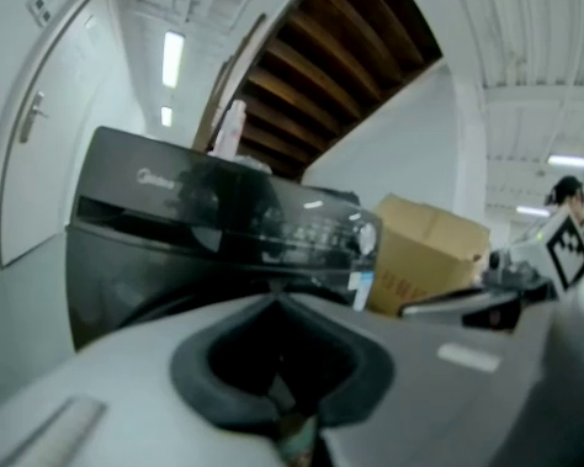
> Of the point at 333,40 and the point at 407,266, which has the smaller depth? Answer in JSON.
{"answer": "point at 407,266"}
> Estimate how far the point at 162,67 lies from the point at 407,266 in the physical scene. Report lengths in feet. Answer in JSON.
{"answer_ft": 11.9}
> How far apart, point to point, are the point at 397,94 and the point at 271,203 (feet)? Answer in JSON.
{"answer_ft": 6.5}
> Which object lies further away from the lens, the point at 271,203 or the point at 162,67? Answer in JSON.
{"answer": "point at 162,67"}
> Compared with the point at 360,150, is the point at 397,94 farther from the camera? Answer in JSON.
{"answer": false}
